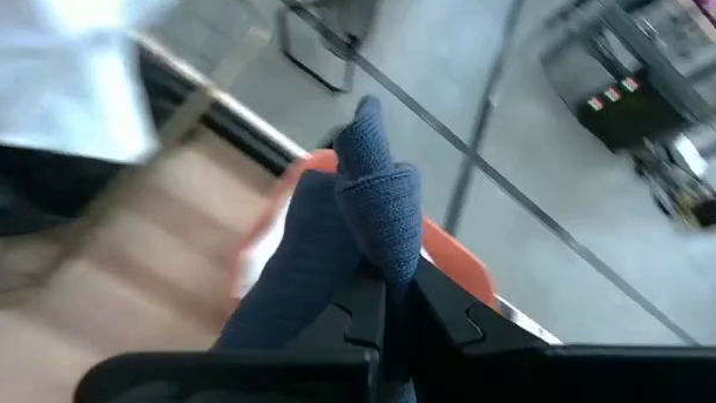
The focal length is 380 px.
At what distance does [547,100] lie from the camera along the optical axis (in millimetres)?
2661

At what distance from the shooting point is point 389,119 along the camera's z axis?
68.20 inches

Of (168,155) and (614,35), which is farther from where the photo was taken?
(614,35)

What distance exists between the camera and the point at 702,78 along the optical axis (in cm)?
266.2

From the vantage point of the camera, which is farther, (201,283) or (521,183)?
(521,183)

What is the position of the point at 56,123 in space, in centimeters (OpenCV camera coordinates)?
(-15.4, -3.9, 19.2)

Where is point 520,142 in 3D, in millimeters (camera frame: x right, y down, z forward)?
(970, -350, 2263)

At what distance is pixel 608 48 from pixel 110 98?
3.46 metres

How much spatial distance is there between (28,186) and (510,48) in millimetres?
2961

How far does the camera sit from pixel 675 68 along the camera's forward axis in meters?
2.57

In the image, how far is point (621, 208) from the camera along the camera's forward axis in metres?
2.62

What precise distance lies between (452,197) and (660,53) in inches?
81.29

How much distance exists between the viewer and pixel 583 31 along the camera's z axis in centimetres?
270.4

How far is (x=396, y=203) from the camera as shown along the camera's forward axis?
0.09 meters

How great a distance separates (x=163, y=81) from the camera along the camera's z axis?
12.12 inches

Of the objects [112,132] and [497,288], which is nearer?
[112,132]

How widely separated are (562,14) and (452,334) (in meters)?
3.63
